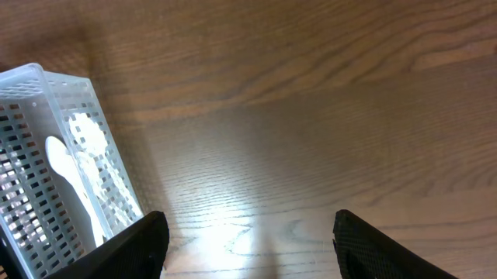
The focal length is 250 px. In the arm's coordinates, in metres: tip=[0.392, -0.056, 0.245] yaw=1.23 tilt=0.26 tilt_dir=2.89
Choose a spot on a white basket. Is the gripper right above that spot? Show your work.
White basket: pixel (49, 101)
Spot straight below the gripper: (251, 133)
Error right in the picture ≈ -0.211 m
Error up in the picture ≈ 0.045 m
Picture right, in the arm's axes = (cos(yaw), sin(yaw)) = (cos(1.23), sin(1.23)) = (0.334, 0.942)
Picture up, in the arm's axes = (-sin(yaw), cos(yaw)) = (-0.942, 0.334)
Move = error right · picture right + error up · picture up = -0.211 · (0.334, 0.942) + 0.045 · (-0.942, 0.334) = (-0.113, -0.184) m
Goal = tip + move = (0.392, -0.056) + (-0.113, -0.184) = (0.279, -0.240) m
Length of the move = √((-0.113)² + (-0.184)²) = 0.216 m
Lined up (within 0.02 m)? 0.216 ≥ 0.02, so no
